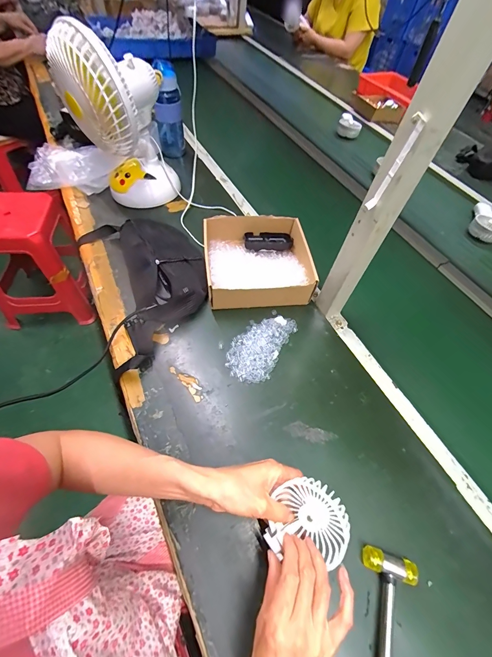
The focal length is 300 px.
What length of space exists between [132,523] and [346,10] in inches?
90.18

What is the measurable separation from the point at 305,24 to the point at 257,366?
6.605 ft

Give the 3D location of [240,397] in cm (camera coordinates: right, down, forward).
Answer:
(-1.0, 11.6, 49.7)

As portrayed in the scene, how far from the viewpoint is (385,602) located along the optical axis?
13.98 inches

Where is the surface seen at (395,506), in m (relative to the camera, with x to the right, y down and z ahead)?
(0.213, 0.254, 0.422)

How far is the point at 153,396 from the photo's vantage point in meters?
0.48

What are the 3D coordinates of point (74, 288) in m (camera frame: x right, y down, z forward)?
(-0.683, -0.158, 1.181)

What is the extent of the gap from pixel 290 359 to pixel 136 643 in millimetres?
400

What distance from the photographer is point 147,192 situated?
0.74m

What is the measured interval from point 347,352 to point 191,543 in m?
0.40

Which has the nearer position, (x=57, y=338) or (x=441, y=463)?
(x=441, y=463)

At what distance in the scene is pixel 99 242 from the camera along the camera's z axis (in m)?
0.66

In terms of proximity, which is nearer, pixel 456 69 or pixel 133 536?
pixel 456 69

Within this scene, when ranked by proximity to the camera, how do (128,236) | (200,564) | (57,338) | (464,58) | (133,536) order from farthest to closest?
1. (57,338)
2. (128,236)
3. (133,536)
4. (200,564)
5. (464,58)

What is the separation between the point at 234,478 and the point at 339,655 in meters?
0.24

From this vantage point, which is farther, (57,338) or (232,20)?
(232,20)

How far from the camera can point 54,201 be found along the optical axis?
1122 millimetres

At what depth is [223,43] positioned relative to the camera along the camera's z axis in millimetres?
1413

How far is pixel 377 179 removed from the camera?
1.310 ft

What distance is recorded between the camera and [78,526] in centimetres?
25.3

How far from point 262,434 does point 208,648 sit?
0.25 metres

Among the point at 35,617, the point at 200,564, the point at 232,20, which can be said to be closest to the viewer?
the point at 35,617

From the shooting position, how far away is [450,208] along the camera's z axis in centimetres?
88.2
